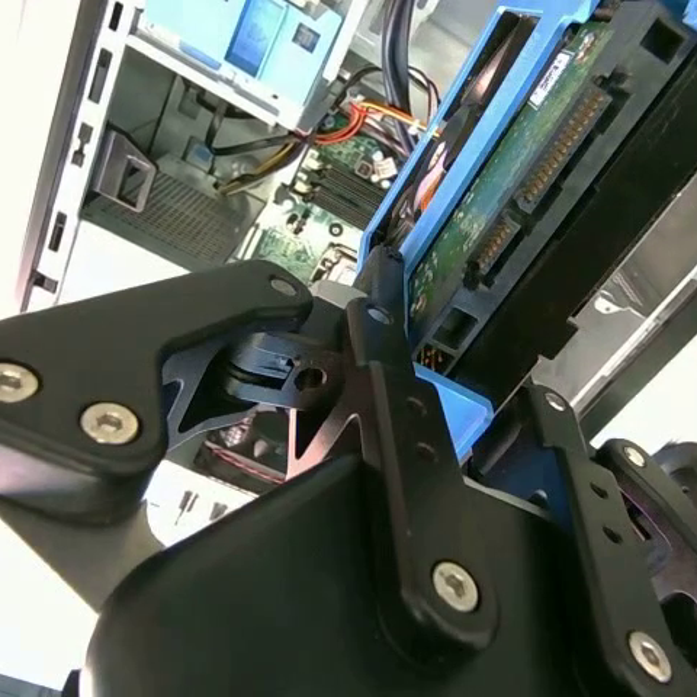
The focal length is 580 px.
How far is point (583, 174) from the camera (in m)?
0.111
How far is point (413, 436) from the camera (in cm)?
8.5
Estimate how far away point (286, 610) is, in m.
0.061
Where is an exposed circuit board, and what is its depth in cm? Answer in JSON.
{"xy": [516, 166], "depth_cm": 12.0}
